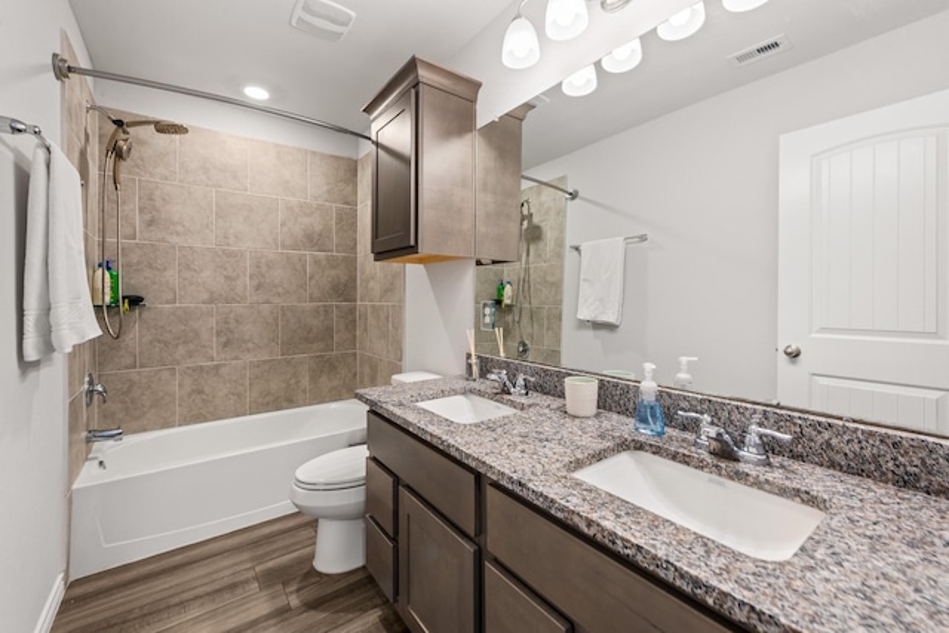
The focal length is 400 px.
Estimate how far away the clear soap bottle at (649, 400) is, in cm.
116.8
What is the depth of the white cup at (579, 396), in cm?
132.6
